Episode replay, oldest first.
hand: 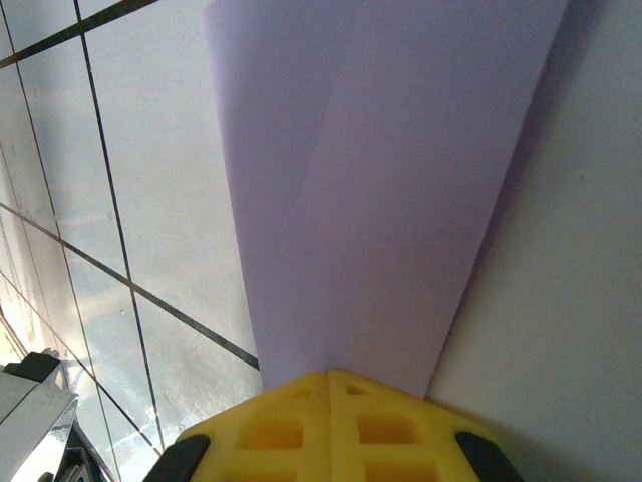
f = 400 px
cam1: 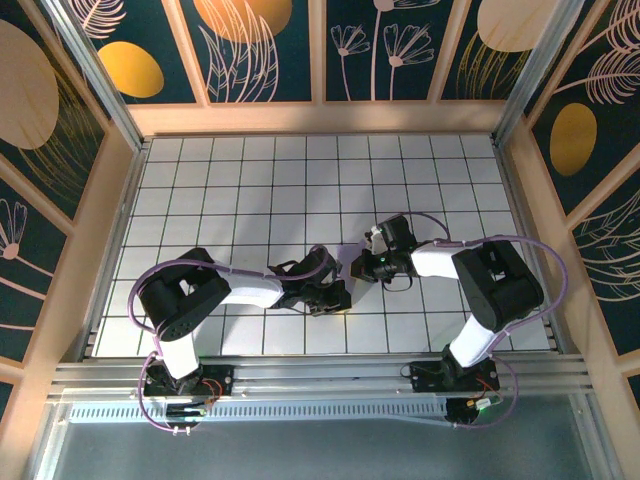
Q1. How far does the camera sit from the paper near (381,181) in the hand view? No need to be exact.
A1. Approx. 3 inches

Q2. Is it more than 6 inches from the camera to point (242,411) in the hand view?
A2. No

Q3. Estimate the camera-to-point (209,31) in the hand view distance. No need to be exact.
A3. Approx. 4 inches

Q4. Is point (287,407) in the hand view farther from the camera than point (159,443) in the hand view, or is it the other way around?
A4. Point (159,443) in the hand view

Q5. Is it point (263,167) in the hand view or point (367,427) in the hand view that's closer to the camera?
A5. Point (367,427) in the hand view

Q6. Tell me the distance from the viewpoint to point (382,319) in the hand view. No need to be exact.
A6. Approx. 3 inches

